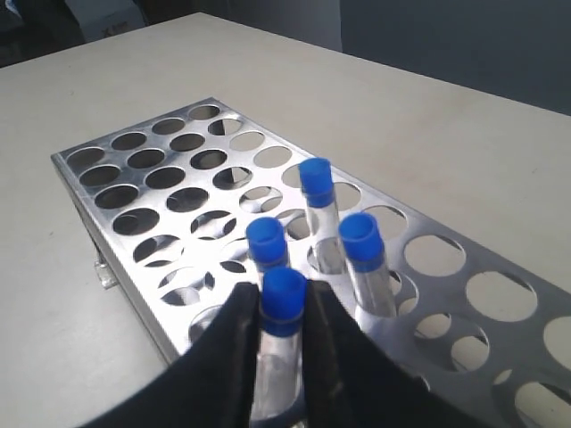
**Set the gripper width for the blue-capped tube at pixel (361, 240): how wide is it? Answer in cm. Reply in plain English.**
Something like 1.2 cm.

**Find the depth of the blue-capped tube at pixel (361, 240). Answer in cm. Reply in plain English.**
12.2 cm or so.

